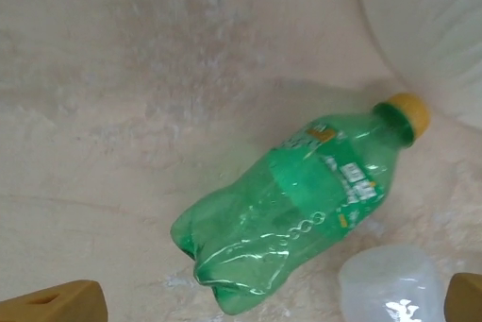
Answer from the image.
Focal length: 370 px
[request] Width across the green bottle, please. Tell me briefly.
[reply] 5.8 cm, roughly.
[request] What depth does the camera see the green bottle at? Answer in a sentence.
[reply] It's roughly 18.0 cm from the lens.
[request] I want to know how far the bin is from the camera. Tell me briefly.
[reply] Roughly 15.4 cm from the viewpoint.
